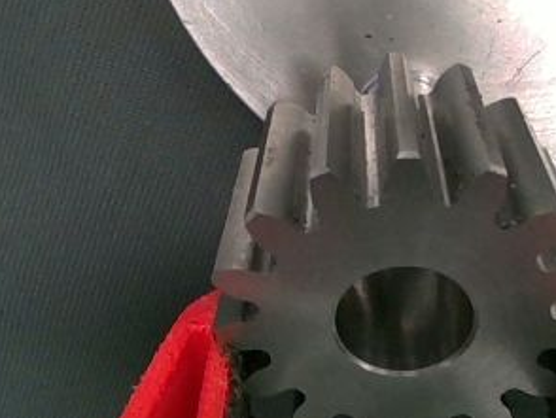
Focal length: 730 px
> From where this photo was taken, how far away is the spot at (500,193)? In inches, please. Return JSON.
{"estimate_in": 2.8}
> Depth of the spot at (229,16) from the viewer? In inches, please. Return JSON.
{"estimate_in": 4.7}
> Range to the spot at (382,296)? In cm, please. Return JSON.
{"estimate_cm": 8.9}
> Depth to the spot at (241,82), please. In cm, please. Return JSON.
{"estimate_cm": 12.4}
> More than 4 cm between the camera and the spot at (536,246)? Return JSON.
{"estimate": true}
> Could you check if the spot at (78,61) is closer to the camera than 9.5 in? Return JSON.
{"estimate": true}
